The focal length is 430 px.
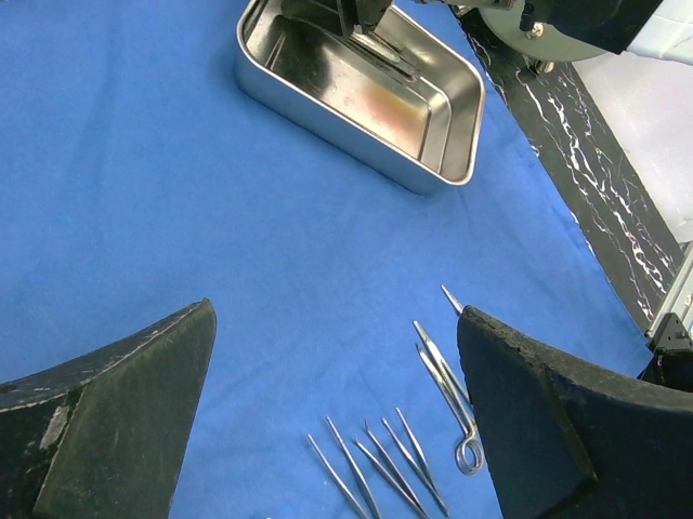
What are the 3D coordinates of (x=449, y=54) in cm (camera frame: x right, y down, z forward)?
(11.5, -21.4, 43.5)

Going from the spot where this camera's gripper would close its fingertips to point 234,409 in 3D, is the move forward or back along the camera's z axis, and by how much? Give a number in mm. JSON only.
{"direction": "forward", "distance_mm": 140}

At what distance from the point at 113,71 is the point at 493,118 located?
1.329 ft

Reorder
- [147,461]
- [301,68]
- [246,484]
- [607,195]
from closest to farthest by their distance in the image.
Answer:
[147,461]
[246,484]
[301,68]
[607,195]

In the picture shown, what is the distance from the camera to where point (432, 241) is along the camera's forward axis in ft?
1.362

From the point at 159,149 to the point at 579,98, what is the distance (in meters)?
0.619

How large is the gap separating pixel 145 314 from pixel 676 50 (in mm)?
381

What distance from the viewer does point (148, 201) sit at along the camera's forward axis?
0.297m

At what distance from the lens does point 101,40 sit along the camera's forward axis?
12.11 inches

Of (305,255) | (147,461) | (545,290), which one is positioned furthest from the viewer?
(545,290)

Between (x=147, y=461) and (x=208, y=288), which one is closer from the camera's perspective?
(x=147, y=461)

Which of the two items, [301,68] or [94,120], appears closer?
[94,120]

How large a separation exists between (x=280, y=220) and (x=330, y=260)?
5.3cm

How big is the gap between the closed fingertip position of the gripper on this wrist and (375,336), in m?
0.215

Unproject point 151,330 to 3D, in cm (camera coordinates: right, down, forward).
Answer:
(-5.1, 1.9, 11.5)

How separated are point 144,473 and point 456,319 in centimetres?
34.5

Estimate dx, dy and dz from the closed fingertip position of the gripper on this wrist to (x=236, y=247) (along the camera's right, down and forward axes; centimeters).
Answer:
(-7.5, -3.0, 17.0)

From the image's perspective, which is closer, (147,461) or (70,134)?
(147,461)

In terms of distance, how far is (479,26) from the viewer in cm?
55.1

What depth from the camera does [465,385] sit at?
1.279 feet

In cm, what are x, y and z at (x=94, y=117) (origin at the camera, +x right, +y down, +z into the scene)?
(-17.0, -10.1, 29.3)

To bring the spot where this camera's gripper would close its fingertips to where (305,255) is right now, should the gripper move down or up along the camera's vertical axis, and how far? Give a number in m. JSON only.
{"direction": "up", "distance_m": 0.024}

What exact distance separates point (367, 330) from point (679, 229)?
668mm

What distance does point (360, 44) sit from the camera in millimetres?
425

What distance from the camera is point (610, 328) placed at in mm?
518

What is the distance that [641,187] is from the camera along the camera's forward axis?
668mm

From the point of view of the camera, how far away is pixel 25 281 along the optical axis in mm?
250
